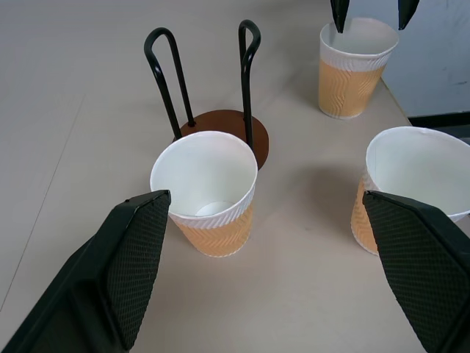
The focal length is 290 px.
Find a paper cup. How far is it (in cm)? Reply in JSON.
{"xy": [355, 55], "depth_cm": 25.9}
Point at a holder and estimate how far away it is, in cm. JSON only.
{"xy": [237, 126], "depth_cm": 32.3}
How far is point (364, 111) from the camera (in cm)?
33.5
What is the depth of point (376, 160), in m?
0.212
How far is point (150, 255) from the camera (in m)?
0.085
